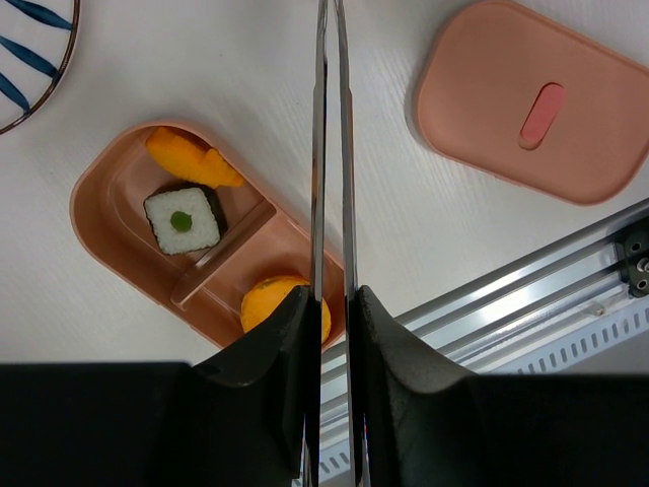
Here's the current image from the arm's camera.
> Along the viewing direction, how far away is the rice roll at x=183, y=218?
25.1 cm.
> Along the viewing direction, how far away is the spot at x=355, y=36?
24.9 cm.
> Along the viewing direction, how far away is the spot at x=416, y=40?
25.4 cm.
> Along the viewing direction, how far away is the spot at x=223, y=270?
29.1 cm.
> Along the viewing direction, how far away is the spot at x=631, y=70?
27.5 cm.
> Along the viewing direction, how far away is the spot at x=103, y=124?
24.8 cm.
